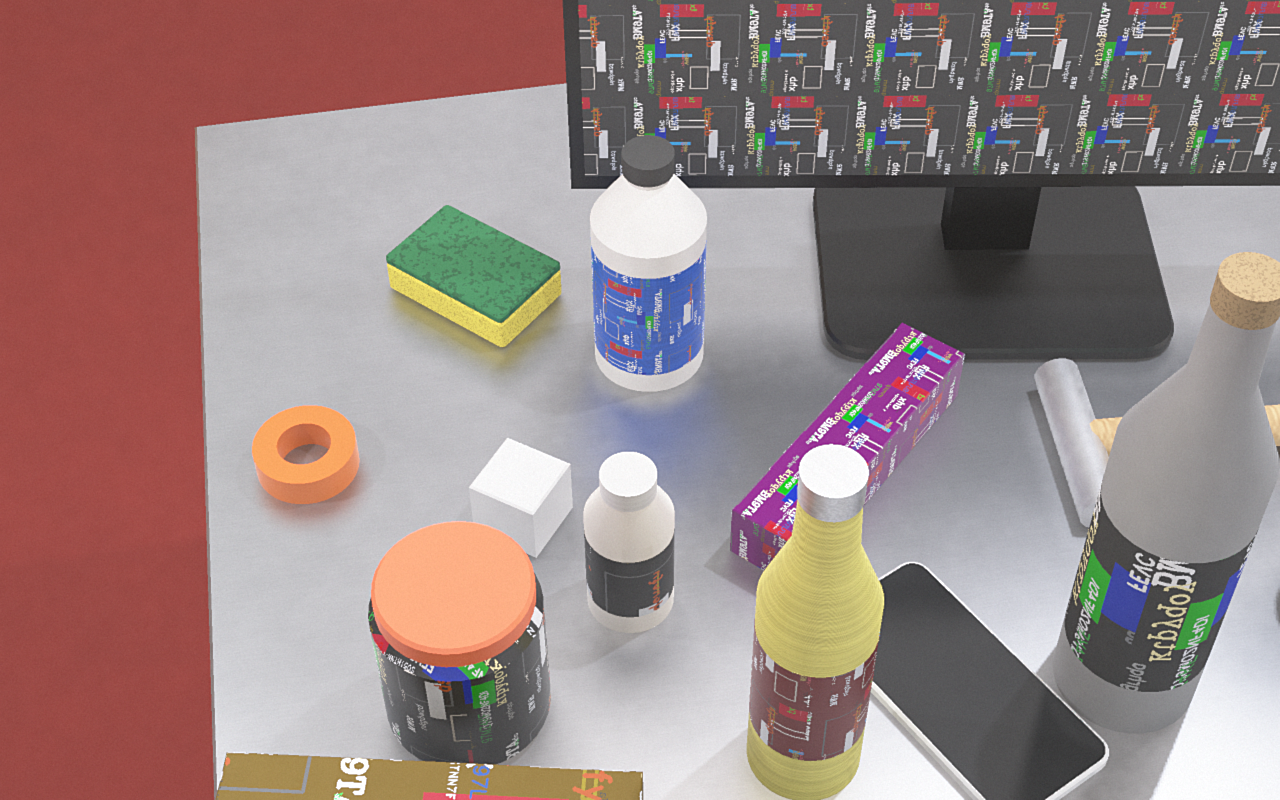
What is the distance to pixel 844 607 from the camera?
2.809ft

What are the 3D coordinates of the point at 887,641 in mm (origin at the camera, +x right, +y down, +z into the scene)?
(135, 132, 1024)

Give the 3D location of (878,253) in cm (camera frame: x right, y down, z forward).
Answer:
(15.5, -9.6, 122.5)

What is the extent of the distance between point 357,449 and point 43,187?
4.070 feet

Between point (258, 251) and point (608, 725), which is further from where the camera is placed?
point (258, 251)

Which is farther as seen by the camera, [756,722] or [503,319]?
[503,319]

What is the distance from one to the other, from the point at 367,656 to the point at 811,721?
26.2 centimetres

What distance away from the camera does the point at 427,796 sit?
89.2cm

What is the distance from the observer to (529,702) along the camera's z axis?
0.960 m

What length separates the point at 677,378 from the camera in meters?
1.157

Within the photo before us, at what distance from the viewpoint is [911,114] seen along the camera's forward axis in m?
1.129

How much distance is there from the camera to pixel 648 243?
1071 millimetres

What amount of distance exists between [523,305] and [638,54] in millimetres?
180

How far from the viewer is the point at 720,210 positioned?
1.268 meters

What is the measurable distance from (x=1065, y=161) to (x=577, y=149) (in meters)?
0.300

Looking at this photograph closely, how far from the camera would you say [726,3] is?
1.069 metres

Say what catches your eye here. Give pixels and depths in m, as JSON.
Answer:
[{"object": "sponge", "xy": [474, 275], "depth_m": 1.187}, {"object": "phone", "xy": [975, 697], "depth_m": 1.000}]

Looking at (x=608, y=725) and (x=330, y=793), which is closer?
(x=330, y=793)
